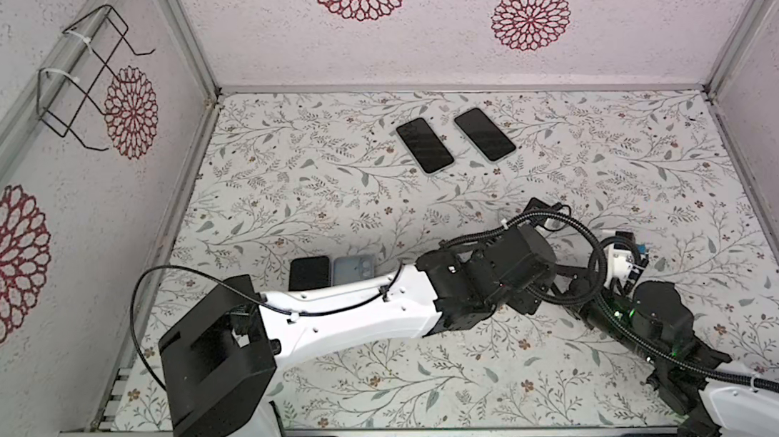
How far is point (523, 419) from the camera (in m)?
0.803
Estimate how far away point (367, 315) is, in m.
0.499
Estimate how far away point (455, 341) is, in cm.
87.4
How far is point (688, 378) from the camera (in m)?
0.634
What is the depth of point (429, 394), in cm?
82.3
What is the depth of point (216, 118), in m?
1.193
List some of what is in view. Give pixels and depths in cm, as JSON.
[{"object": "phone in grey case", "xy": [430, 152], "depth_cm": 111.9}, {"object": "black phone", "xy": [484, 132], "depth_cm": 114.6}]
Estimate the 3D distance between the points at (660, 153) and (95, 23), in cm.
106.3
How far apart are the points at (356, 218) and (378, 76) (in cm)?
38.2
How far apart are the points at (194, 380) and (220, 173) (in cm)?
69.7
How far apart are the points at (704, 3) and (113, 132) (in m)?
1.170
